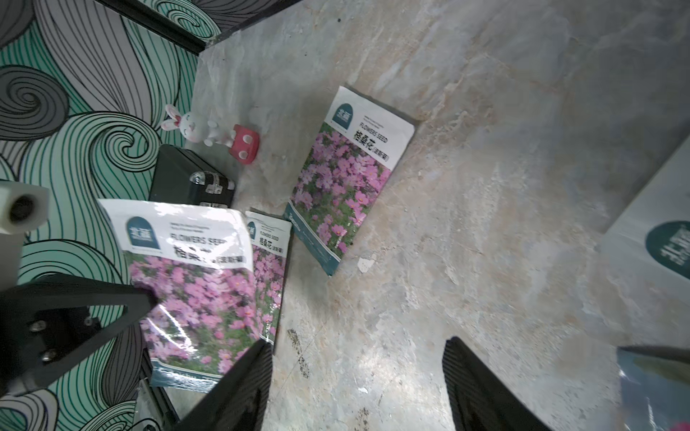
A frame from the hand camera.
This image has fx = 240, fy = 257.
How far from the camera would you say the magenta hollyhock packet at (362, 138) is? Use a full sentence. In camera coordinates, the magenta hollyhock packet at (362, 138) has a depth of 25.9 cm.
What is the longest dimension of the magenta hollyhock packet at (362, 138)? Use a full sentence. The overall length of the magenta hollyhock packet at (362, 138) works out to 16.7 cm.
